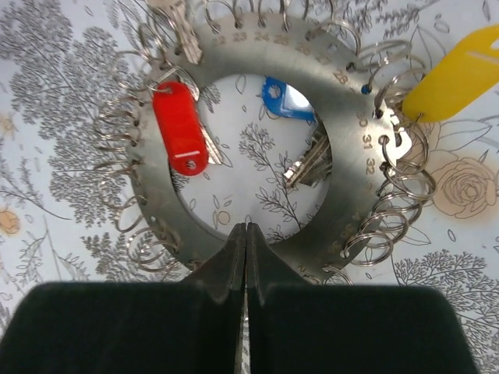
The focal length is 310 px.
Input: Width across the red key at (174, 107), please.
Output: about 0.021m
Input: Give your best guess for how wide the blue key at (283, 100) is.
Output: about 0.013m
Input: whats closer to the camera the blue key at (283, 100) or the yellow key at (466, 73)
Output: the yellow key
Input: Can you tell me whether the blue key at (283, 100) or the red key at (174, 107) is the bigger object?
Output: the red key
